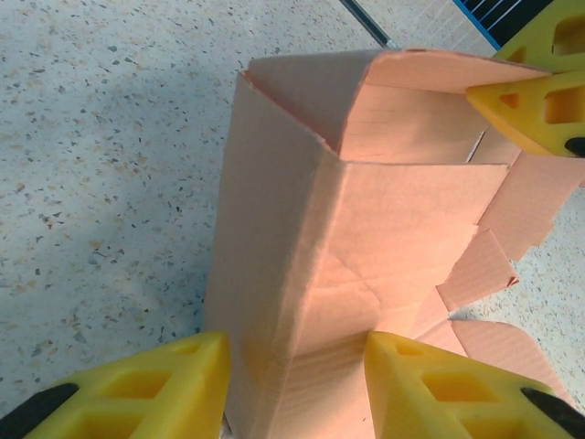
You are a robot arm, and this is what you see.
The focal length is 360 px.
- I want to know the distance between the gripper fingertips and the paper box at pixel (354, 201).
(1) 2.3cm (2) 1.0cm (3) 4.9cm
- (3)
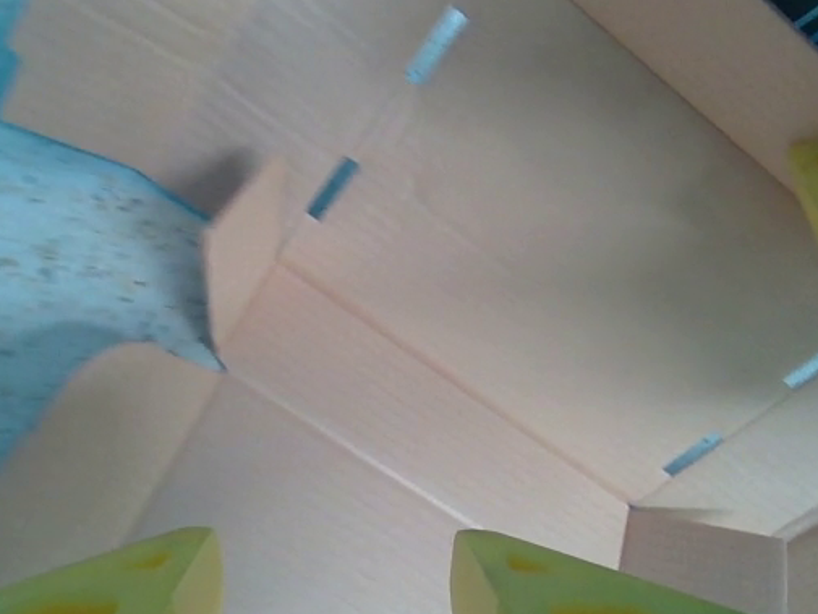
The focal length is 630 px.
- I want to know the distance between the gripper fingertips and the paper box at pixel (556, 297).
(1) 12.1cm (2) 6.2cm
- (1)
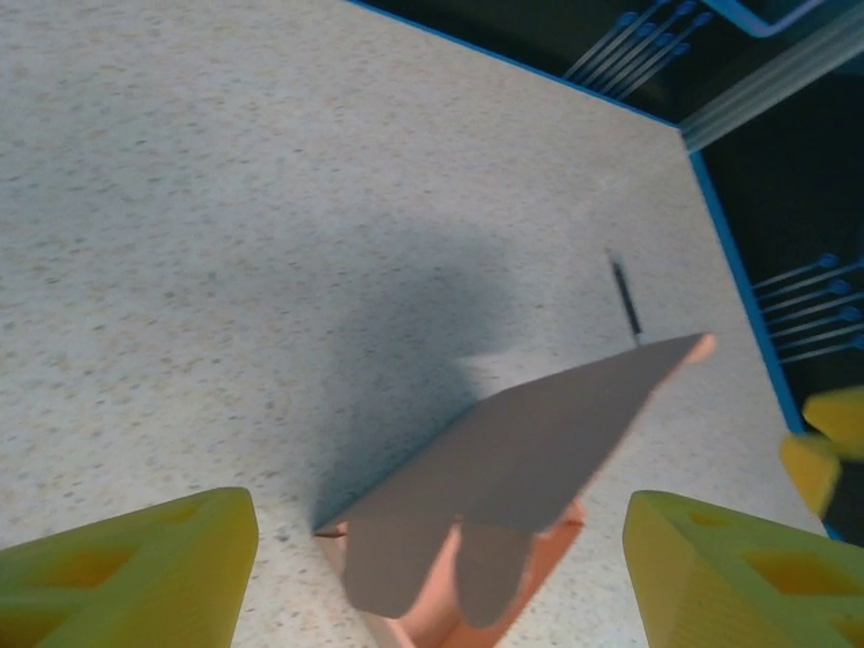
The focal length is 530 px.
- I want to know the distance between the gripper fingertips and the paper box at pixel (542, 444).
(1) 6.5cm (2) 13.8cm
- (2)
